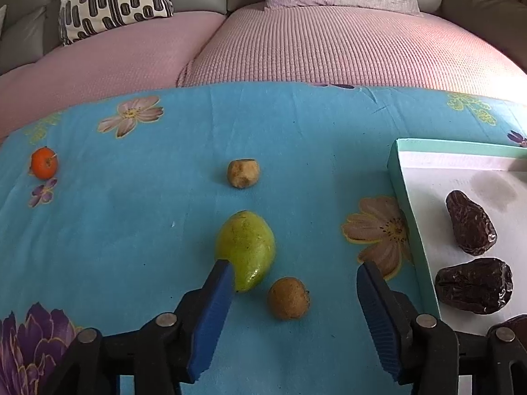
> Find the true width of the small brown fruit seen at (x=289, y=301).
Roughly 2.3 centimetres
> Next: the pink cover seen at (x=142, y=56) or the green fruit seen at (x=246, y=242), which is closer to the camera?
The green fruit
